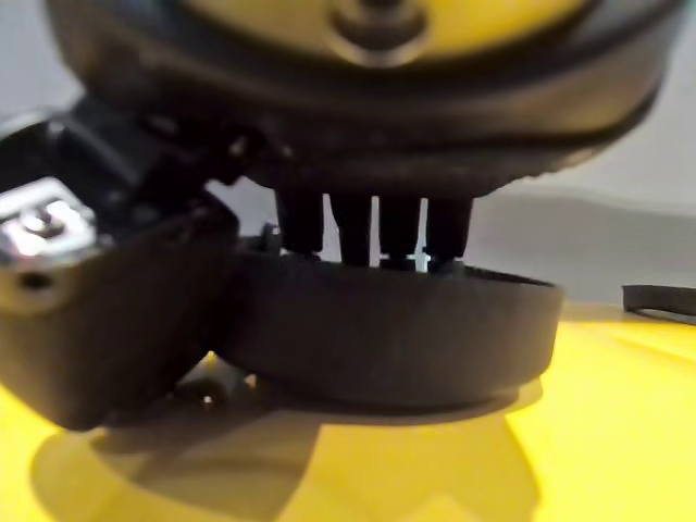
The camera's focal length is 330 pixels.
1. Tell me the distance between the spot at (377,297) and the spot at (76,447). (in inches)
3.2 in.
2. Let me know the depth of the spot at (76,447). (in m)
0.078 m.
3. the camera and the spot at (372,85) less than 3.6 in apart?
Yes.
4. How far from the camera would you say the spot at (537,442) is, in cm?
8.8 cm.
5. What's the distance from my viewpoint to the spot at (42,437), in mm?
83 mm.
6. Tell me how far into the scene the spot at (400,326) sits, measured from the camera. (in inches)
3.4 in.
